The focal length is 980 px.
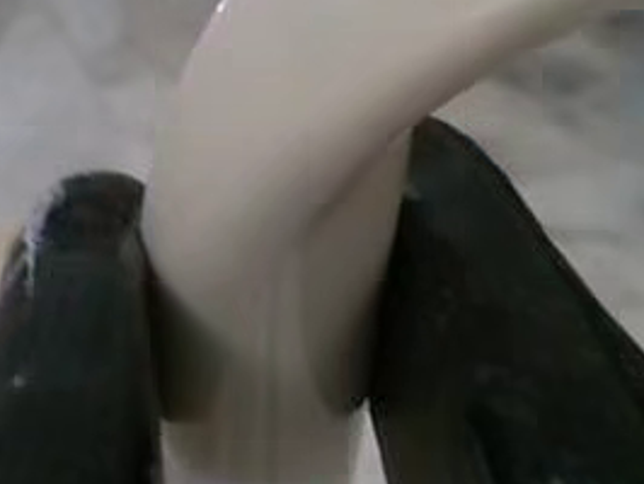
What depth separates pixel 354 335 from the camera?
0.083 m

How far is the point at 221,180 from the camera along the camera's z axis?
0.067 m

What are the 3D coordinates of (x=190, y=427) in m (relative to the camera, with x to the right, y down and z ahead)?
(-0.011, 0.016, 0.084)

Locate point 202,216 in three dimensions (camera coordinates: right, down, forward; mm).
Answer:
(-9, -2, 69)

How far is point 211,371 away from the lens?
0.256ft

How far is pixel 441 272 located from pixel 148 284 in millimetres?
22

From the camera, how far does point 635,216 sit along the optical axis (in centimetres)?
113.1

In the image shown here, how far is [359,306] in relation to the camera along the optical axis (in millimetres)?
79

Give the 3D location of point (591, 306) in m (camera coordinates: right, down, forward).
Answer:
(0.020, 0.005, 0.080)

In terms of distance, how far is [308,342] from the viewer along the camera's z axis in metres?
0.079

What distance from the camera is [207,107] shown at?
68 mm

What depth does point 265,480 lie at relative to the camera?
3.60 inches

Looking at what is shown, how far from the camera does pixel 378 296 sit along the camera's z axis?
0.264 feet
